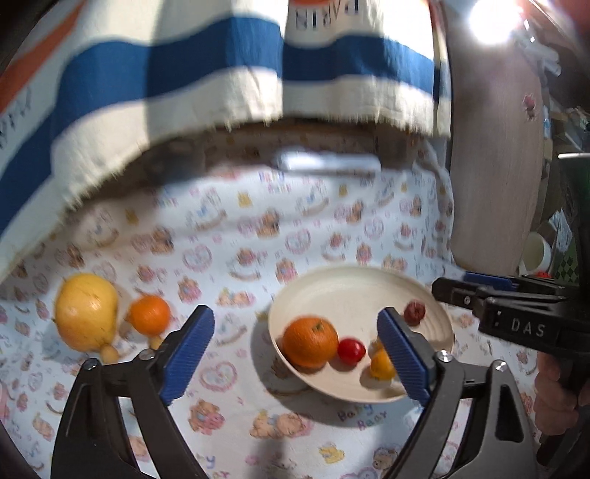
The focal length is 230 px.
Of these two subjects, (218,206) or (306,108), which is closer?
(218,206)

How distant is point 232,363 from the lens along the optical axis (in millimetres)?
188

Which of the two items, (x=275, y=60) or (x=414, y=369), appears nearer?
(x=414, y=369)

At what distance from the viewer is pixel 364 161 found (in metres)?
0.277

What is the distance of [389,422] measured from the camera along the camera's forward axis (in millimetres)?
129

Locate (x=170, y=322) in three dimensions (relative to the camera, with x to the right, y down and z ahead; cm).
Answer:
(-14.5, 9.0, 22.7)

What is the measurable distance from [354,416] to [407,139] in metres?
0.391

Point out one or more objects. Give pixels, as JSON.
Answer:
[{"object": "big yellow fruit", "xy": [86, 311]}]

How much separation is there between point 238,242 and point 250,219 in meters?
0.032

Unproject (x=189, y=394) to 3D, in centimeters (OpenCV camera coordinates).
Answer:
(-9.1, 13.0, 15.1)

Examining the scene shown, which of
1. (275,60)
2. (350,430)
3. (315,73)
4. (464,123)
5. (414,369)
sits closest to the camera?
(414,369)

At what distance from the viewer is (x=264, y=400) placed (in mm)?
155

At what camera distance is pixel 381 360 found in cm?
16.1

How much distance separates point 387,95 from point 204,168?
239 millimetres

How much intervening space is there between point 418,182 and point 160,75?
0.407 metres

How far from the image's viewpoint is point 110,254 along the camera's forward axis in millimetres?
205

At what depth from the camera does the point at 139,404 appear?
0.136 feet

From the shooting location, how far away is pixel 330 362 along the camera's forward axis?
0.186 metres
